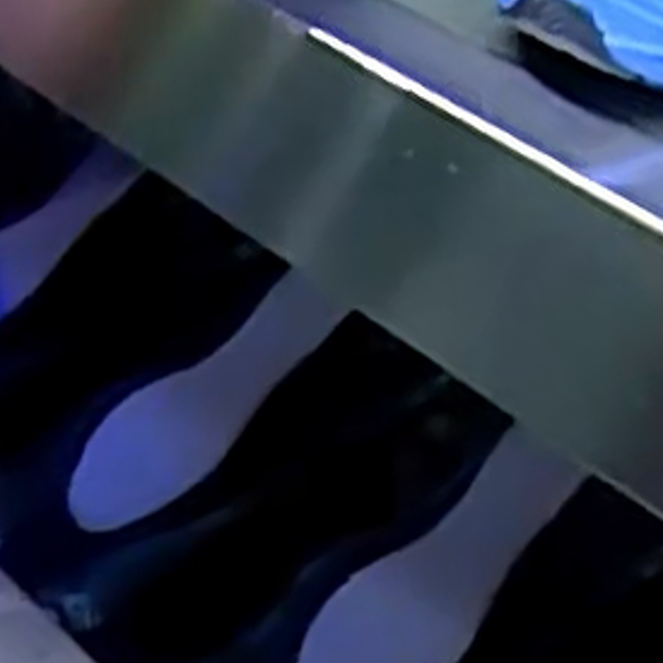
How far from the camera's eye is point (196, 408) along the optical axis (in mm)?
984

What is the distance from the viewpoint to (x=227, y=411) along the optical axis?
984mm

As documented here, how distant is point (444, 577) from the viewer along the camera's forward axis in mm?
911

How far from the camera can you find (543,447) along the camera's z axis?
2.992 feet

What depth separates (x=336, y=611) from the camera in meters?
0.899

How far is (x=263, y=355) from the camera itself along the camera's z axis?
98.9cm

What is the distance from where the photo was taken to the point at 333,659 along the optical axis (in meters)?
0.898

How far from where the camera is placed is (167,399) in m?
0.992

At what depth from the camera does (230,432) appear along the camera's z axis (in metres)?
0.981
